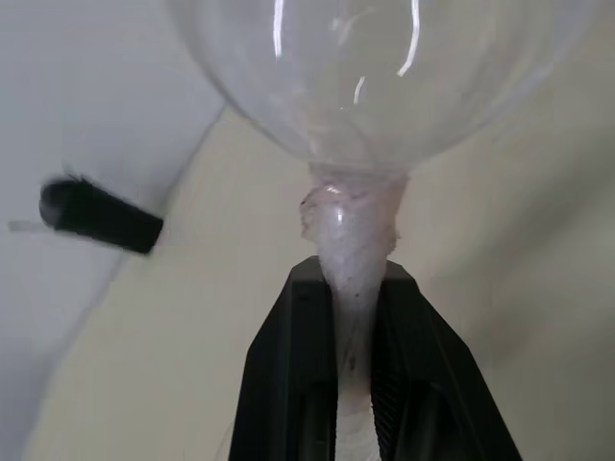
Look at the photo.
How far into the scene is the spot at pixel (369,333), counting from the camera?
7.4 centimeters

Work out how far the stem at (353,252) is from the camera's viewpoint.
6.8 centimeters

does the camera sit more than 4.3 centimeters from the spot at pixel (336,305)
Yes

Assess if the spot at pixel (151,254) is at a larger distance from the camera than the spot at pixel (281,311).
Yes

